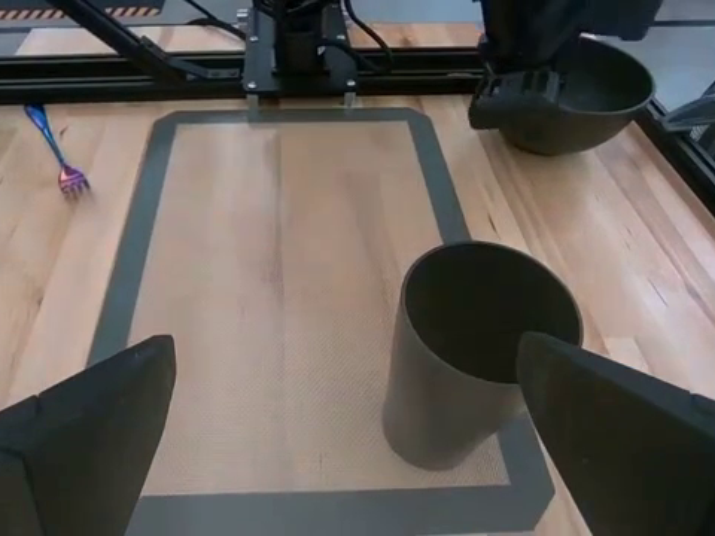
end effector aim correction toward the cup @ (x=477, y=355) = right by 3.4 in / down by 3.3 in
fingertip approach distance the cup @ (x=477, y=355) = 5.7 in
